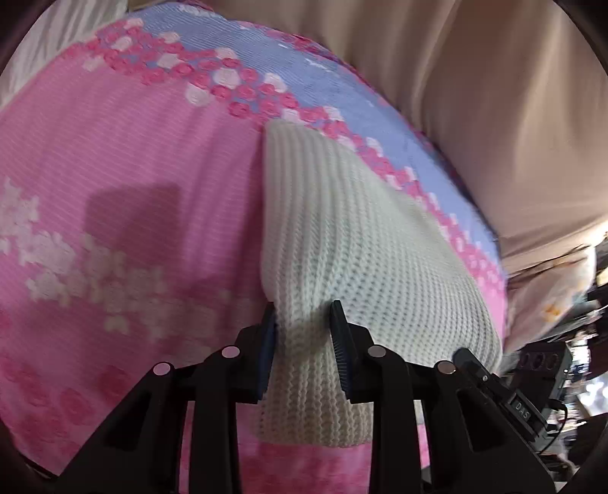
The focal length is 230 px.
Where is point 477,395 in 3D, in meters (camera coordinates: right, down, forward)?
(0.055, 0.047, 0.047)

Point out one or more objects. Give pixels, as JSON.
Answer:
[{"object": "white knitted garment", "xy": [353, 247]}]

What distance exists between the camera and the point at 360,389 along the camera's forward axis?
0.204 ft

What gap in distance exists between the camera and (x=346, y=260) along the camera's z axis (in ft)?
0.475

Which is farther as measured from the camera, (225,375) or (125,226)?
(125,226)

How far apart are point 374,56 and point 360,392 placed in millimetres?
549

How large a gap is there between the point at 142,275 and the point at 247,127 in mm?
188

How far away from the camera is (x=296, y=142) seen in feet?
0.670

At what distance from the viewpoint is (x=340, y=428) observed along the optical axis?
3.63 inches

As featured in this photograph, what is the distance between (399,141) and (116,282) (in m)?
0.504

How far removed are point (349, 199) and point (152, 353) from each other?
0.195 meters

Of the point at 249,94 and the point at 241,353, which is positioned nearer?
the point at 241,353

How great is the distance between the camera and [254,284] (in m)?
0.192

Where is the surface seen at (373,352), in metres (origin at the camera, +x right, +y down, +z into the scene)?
(0.025, 0.037, 0.073)

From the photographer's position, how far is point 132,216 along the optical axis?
0.510 feet

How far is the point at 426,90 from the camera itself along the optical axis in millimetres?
390

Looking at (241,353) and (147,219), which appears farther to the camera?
(147,219)

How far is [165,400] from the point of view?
0.165 feet
